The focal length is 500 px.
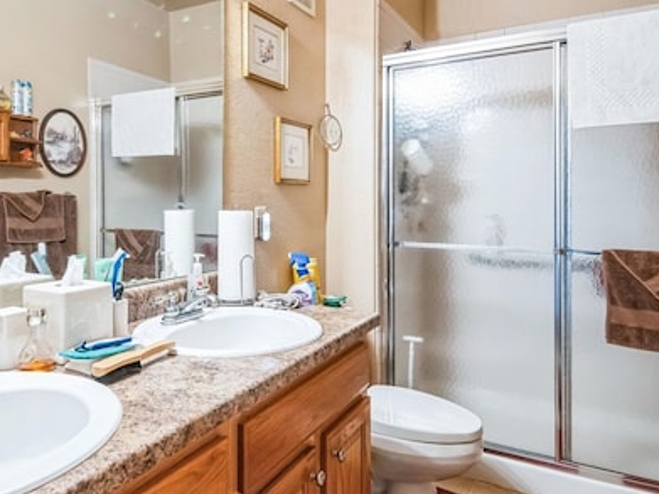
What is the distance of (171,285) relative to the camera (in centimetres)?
143

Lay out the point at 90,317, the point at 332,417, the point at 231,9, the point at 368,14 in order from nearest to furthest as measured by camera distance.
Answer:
the point at 90,317 → the point at 332,417 → the point at 231,9 → the point at 368,14

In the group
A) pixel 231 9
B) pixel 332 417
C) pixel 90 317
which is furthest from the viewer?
pixel 231 9

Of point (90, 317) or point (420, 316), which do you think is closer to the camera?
point (90, 317)

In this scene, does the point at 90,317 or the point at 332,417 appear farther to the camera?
the point at 332,417

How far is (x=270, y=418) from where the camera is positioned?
96 cm

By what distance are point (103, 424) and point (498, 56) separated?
2016 mm

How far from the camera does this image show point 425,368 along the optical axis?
92.5 inches

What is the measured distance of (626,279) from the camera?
1.88 meters

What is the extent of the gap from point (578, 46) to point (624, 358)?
1185 mm

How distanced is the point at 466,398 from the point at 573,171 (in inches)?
41.6

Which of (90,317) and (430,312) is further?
(430,312)

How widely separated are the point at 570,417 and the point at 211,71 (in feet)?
6.20

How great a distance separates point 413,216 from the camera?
229 centimetres

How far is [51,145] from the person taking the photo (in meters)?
1.09

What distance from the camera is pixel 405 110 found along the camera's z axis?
2.26 meters

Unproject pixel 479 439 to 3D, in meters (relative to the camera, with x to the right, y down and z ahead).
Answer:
(0.49, 0.63, 1.74)

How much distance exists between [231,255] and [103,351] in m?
0.67

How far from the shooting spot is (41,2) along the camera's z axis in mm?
1047

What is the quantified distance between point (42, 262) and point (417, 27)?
7.58 ft

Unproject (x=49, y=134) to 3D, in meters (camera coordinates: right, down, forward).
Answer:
(-0.64, -0.26, 1.08)

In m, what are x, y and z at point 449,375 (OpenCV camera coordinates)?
(0.52, 0.57, 2.31)

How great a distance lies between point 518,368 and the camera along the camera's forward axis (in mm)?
2185
